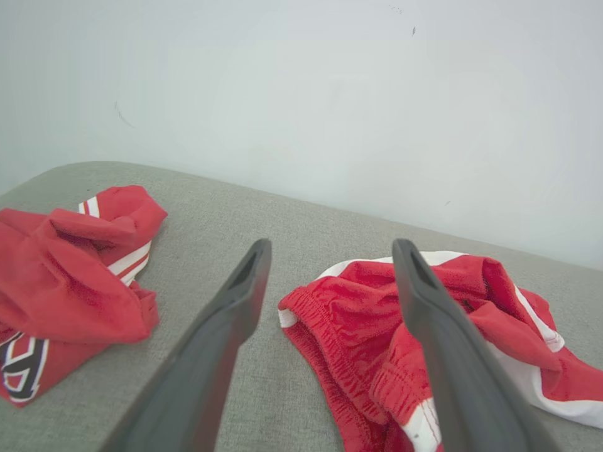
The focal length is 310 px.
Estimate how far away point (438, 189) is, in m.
0.55
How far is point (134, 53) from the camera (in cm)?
40.9
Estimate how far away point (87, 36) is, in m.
0.39
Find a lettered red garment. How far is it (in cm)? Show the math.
Pixel: (39, 283)
Edge pixels: (46, 215), (46, 390)
Span in pixels = 390 - 215 = 175 px
Actual span ≈ 9.7 cm
Distance from the camera = focal length · actual span / span in pixels = 310 · 9.7 / 175 = 17.2 cm
